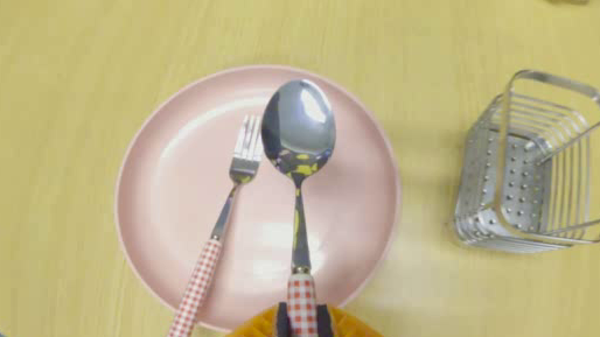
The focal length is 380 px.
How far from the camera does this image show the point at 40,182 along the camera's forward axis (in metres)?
0.29

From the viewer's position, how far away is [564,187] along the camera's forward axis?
0.24m

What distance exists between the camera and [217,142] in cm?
27.7

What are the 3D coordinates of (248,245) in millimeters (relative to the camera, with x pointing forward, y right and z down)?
(251, -36, 61)

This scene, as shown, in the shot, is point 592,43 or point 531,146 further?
point 592,43

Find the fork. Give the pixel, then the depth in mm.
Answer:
(220, 232), 244 mm

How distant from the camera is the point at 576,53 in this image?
27.9 centimetres

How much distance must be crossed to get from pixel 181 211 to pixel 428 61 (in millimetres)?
240

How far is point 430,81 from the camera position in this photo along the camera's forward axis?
28.4 centimetres

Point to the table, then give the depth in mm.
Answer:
[29,104], 320 mm

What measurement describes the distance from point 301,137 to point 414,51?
175mm

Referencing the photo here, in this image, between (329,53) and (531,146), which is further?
(329,53)

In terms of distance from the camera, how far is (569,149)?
24.9cm

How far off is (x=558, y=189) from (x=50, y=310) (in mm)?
436

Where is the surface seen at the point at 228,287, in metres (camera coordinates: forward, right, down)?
(0.239, -0.049, 0.092)

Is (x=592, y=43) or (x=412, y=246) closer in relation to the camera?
(x=412, y=246)

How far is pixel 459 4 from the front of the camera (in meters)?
0.31

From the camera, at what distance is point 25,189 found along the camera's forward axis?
0.29 m

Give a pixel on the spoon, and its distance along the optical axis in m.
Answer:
(299, 162), 0.183 m

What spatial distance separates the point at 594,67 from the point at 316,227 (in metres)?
0.32

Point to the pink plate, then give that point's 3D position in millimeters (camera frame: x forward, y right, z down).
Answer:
(169,185), at (269, -97, 16)

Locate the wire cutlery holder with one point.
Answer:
[541, 162]
